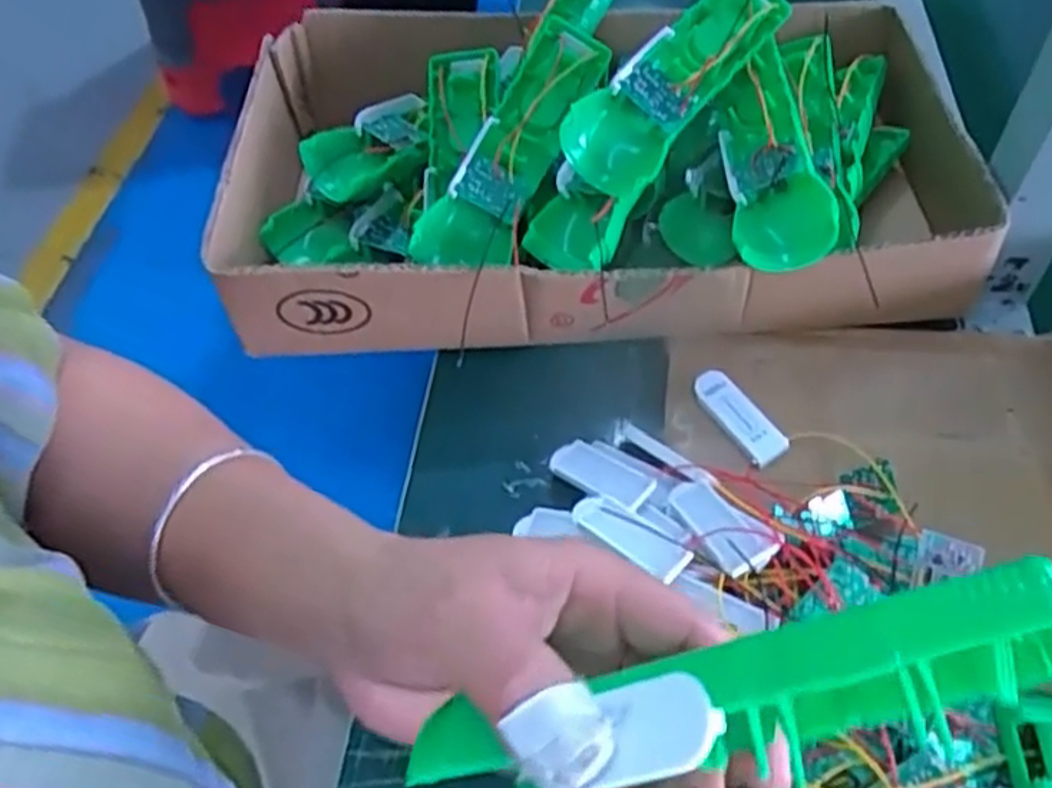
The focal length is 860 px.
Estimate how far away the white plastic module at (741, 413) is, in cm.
44.2
